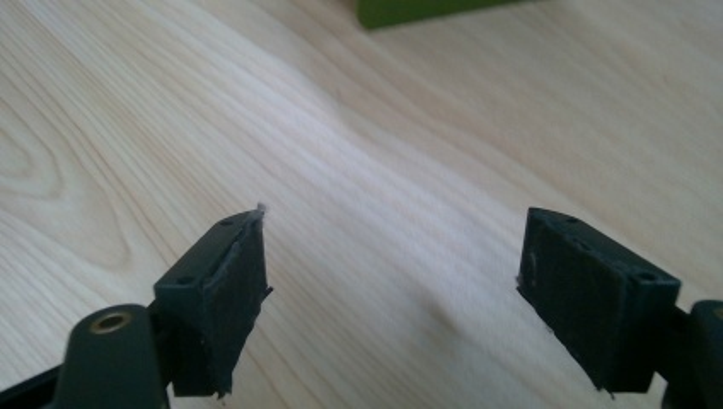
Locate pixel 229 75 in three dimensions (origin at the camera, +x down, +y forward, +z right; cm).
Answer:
(-5.7, 16.5, -5.9)

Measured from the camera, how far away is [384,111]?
167mm

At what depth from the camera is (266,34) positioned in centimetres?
17.7

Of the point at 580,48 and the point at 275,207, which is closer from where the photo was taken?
the point at 275,207

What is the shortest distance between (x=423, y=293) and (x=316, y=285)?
0.127 feet

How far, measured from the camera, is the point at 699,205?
0.550ft

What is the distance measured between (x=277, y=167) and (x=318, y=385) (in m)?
0.081

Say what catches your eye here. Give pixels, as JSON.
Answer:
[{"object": "green lid", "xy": [427, 9]}]

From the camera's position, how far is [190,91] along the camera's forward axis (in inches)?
6.24

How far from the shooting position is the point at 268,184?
14.4cm

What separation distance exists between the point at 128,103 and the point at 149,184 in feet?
0.134

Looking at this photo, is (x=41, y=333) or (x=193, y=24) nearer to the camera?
(x=41, y=333)

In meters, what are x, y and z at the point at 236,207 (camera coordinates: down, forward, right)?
(0.001, 0.139, -0.047)

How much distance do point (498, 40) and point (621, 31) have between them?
8.2cm

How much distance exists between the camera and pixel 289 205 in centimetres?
14.2

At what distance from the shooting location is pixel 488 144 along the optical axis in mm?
167

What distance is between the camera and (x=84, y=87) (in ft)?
0.501

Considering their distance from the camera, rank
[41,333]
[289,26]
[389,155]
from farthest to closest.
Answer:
[289,26]
[389,155]
[41,333]
